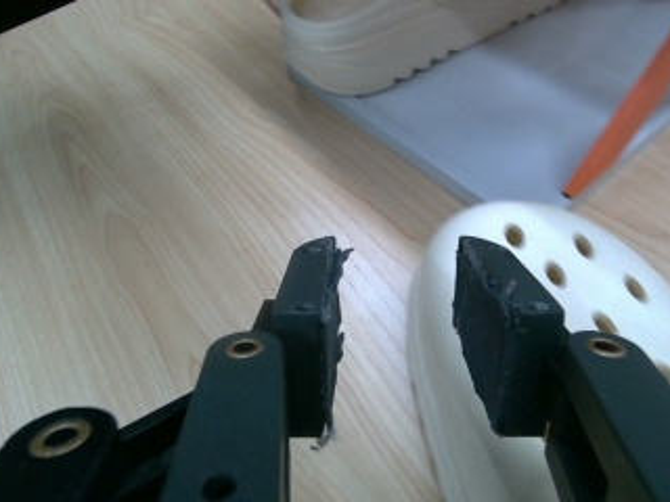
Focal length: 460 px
Input: how far away is the shelved clog near (390, 36) from point (3, 346)
Measure in meters.
Output: 0.283
Input: The shelved clog near (390, 36) or point (235, 30), which one's closer?
Output: shelved clog near (390, 36)
Input: I need to know which of point (84, 185) and point (614, 99) is farther from the camera.
Output: point (84, 185)
Input: distance camera point (532, 321)
Measure in meters.
Output: 0.071
